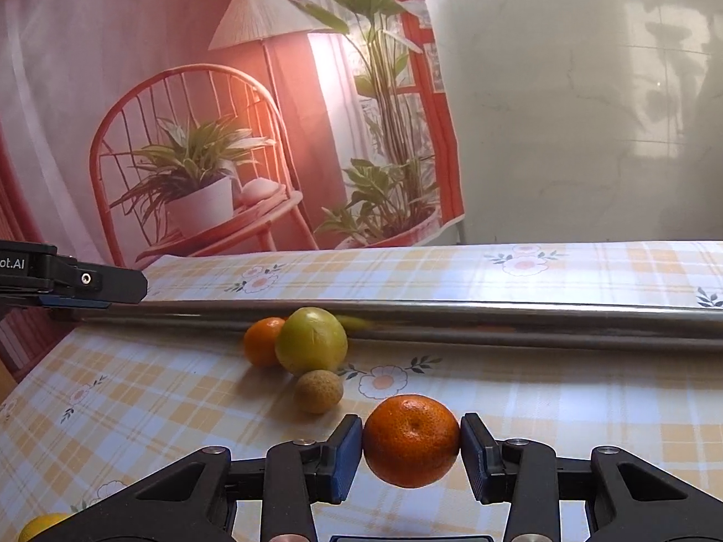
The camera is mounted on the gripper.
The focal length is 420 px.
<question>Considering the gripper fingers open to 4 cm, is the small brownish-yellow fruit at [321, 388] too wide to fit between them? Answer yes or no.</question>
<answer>no</answer>
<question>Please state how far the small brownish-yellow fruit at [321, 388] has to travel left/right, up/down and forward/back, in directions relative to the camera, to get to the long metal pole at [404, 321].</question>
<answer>right by 4.7 cm, then up by 3.9 cm, then forward by 3.6 cm</answer>
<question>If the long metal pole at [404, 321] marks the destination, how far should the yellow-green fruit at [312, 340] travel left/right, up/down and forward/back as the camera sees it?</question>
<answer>right by 5.5 cm, then up by 1.2 cm, then forward by 2.2 cm</answer>
